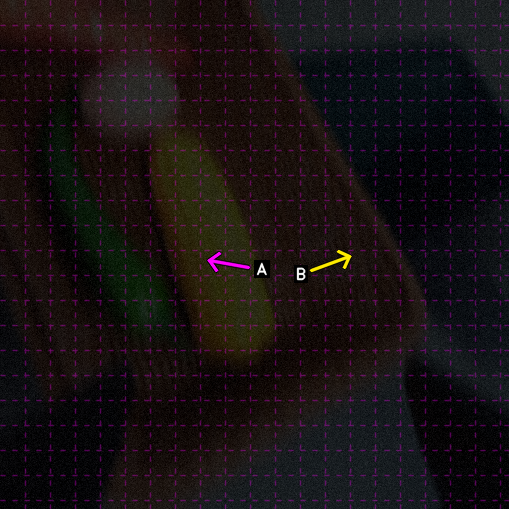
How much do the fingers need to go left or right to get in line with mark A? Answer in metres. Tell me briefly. I'd say 0.032 m to the left.
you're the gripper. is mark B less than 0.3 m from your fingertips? Yes
